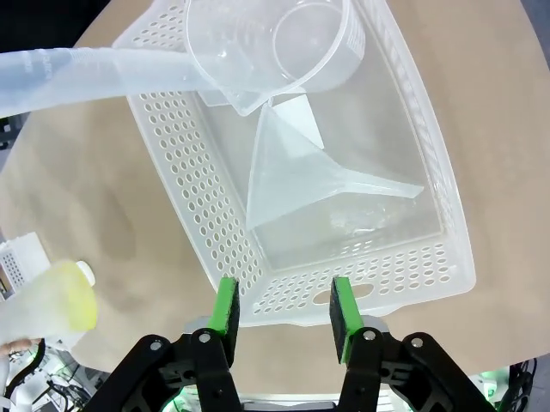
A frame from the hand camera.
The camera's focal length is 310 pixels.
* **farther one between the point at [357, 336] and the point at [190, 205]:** the point at [190, 205]
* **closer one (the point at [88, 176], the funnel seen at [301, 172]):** the funnel seen at [301, 172]
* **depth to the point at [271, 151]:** 295 mm
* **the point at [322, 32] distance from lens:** 238 mm
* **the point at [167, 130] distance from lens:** 263 mm
